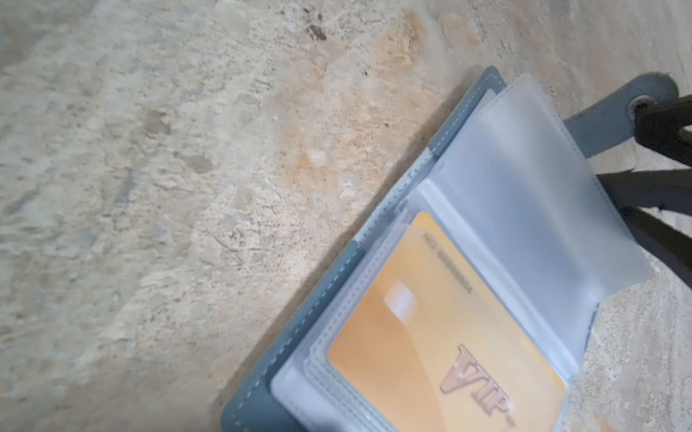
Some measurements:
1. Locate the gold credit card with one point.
[440, 387]
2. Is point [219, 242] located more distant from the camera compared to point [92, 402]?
Yep.
